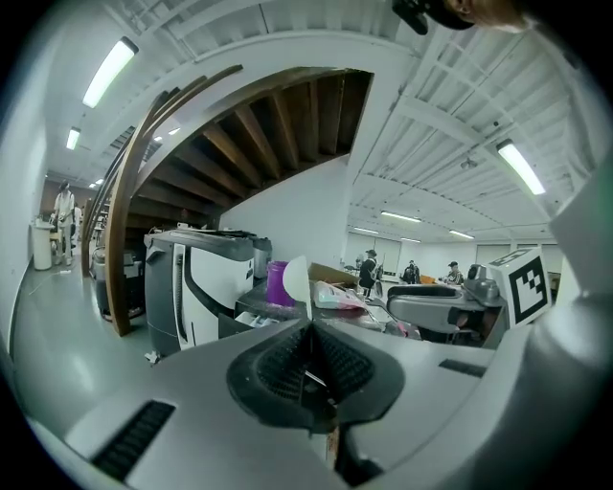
Estimate depth: pixel <322, 233>. Give it in m. 1.89m.
I'd like the distance from the camera to pixel <336, 272>. Give it in m. 1.48m.
Checking: how far is pixel <442, 275> from my camera right now (m)? 3.81m.
How far away does pixel <273, 217> sit from the point where this was shot (m)? 1.90m.
Depth-wise, which is further back, pixel <399, 215> or pixel <273, 206>? Pixel <399, 215>.
Compute the depth of pixel <209, 361> in camera coordinates. Give it in m. 0.05m.
Can you measure pixel <336, 272> to pixel <273, 206> (m)? 1.19m.
